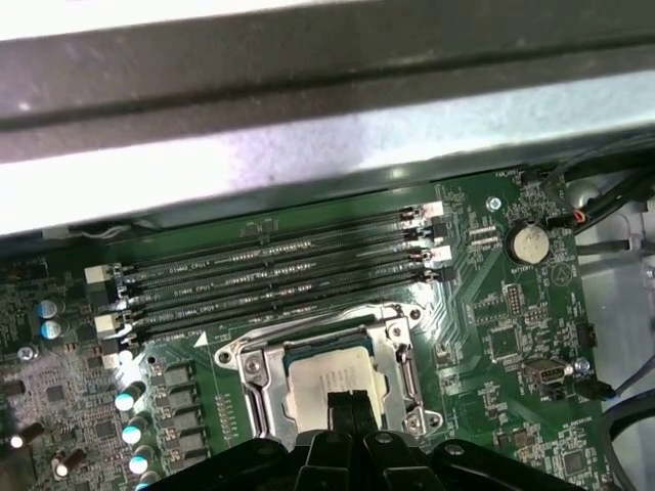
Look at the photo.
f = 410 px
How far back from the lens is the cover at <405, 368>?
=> Roughly 7.7 in.
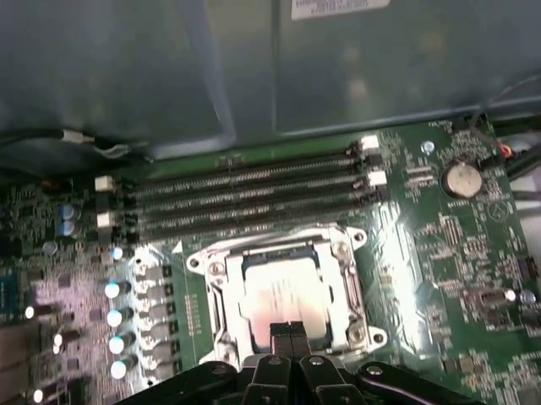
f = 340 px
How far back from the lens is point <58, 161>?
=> Roughly 7.0 in.
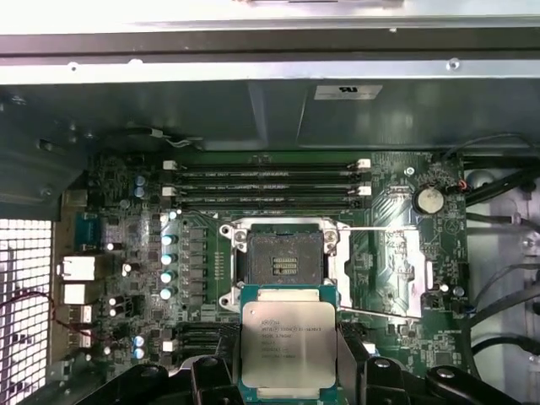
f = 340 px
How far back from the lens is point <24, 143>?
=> Roughly 6.7 in.
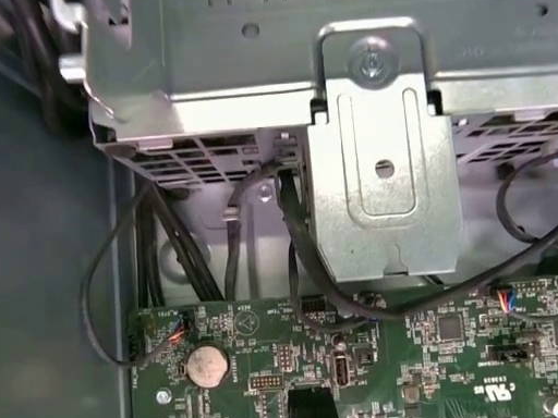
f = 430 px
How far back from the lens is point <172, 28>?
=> Roughly 5.9 in.
